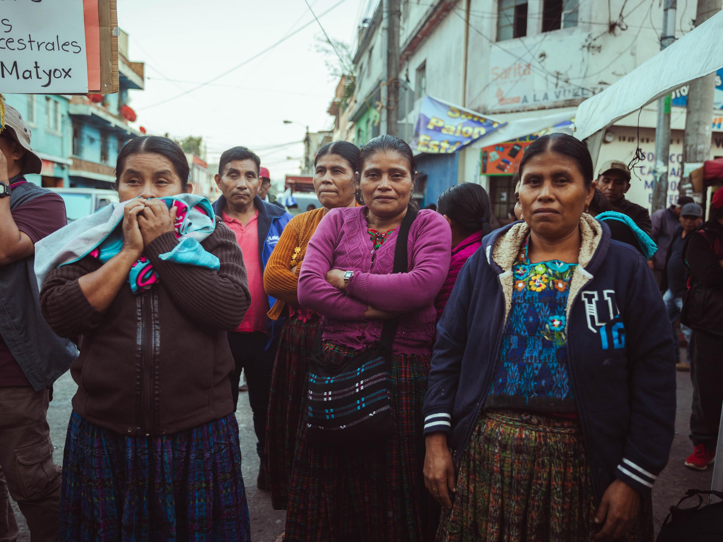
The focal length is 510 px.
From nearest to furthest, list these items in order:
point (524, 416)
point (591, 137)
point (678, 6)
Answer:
point (524, 416)
point (591, 137)
point (678, 6)

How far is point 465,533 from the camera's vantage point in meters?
1.69

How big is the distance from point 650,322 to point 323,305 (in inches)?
48.3

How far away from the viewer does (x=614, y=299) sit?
1.56 meters

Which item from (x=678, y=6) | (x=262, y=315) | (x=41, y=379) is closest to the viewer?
(x=41, y=379)

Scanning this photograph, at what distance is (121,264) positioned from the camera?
1.76m

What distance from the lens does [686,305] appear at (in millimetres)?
3684

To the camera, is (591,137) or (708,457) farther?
(591,137)

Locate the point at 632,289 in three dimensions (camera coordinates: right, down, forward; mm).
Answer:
(840, 58, 1574)

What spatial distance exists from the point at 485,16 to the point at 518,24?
80 cm

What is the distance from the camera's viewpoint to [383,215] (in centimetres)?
237

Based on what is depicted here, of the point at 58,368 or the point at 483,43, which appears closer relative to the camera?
the point at 58,368

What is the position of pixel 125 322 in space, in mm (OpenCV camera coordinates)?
(-814, 179, 1788)

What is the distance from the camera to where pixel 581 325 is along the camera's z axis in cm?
156

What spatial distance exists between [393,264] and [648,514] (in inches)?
50.8

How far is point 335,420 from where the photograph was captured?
2036 millimetres

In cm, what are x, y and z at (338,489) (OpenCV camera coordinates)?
(-10, 95, 223)

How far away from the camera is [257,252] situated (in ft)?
10.9

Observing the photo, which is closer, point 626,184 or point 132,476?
point 132,476

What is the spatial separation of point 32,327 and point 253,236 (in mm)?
1359

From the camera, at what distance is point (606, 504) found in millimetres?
1530

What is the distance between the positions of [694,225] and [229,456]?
645cm

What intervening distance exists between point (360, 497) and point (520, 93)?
1086 centimetres
